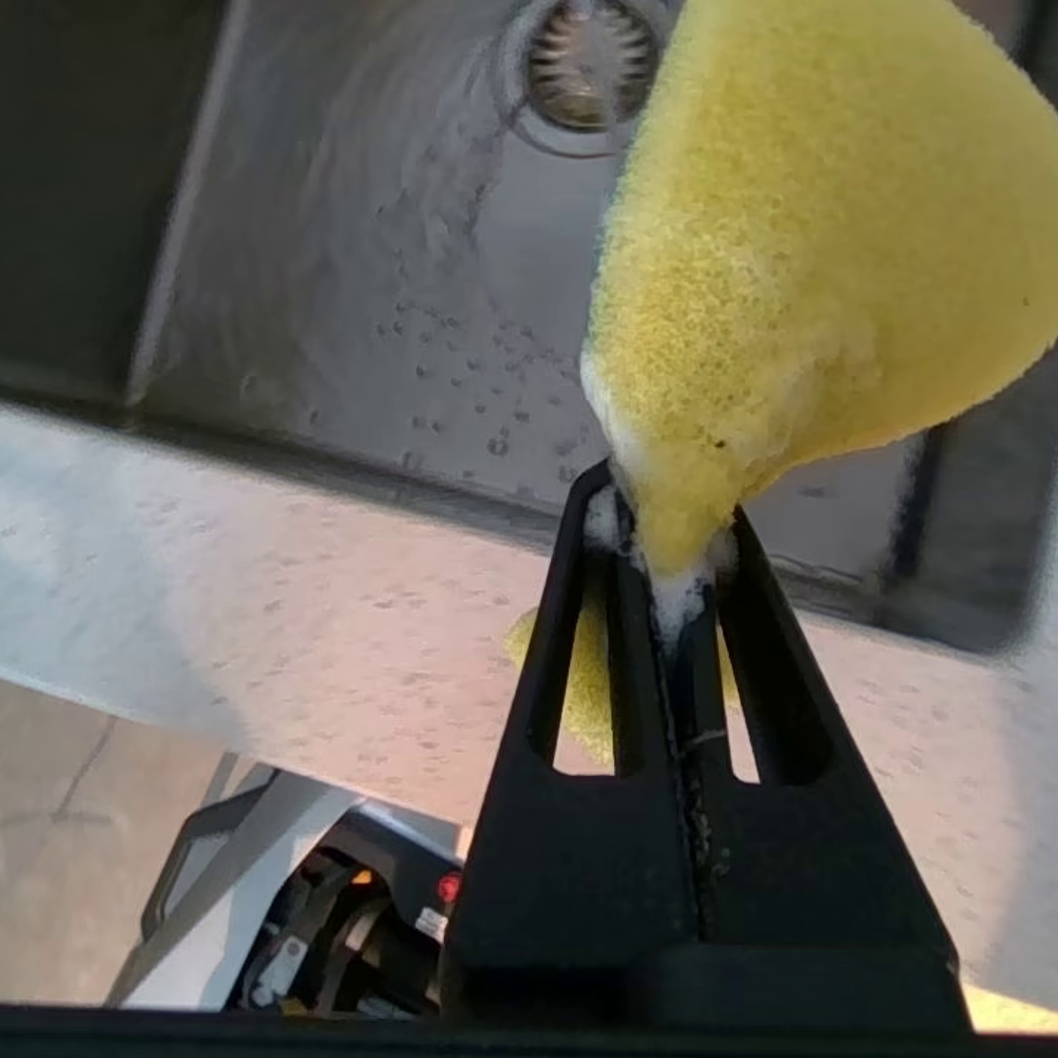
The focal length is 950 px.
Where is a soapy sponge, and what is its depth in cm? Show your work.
Pixel: (822, 250)
Opposite edges: (587, 393), (1014, 65)
Span in pixels = √((1014 − 587)² + (393 − 65)²) = 538 px
Actual span ≈ 5.8 cm
Depth = focal length × actual span / span in pixels = 950 × 5.8 / 538 = 10.2 cm
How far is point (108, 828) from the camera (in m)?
1.357
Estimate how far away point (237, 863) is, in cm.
103.4
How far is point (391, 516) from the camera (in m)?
0.344
